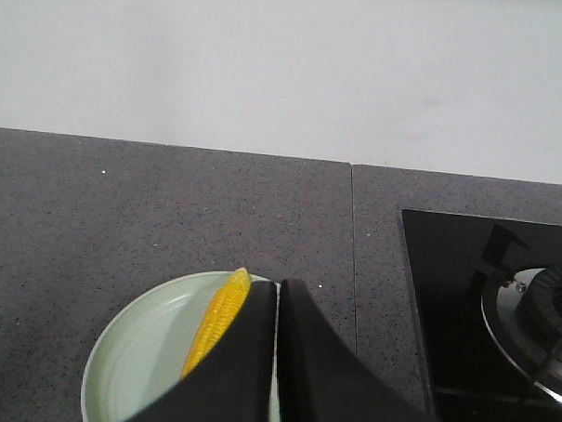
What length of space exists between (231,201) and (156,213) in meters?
0.092

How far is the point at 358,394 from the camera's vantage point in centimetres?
6.9

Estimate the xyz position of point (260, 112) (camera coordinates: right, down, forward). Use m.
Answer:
(-0.028, -0.136, 0.626)

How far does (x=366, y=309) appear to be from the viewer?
448 mm

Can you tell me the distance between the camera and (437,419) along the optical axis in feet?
1.175

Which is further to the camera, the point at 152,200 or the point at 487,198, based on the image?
the point at 487,198

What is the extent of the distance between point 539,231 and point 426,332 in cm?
23.0

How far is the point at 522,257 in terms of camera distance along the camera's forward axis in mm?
511

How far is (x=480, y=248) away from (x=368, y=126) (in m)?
0.214

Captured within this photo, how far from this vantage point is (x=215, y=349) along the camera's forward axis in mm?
83

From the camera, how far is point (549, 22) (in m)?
0.515

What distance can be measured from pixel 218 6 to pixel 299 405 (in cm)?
55.6

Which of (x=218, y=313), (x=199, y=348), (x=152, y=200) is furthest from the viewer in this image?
(x=152, y=200)

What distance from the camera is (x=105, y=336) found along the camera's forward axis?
0.377 metres

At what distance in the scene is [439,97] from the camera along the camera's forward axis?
0.583 metres

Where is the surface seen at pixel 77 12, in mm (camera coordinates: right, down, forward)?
(-253, -248, 570)

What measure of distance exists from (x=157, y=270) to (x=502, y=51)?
464 millimetres

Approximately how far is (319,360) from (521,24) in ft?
1.855

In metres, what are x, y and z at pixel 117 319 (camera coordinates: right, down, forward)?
(-0.137, 0.091, 0.390)

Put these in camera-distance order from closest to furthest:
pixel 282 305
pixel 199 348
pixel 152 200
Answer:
pixel 282 305, pixel 199 348, pixel 152 200

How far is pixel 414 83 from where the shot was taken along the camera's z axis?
57.6 centimetres

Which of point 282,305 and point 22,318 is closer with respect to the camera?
point 282,305

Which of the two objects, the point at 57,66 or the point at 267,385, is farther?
the point at 57,66
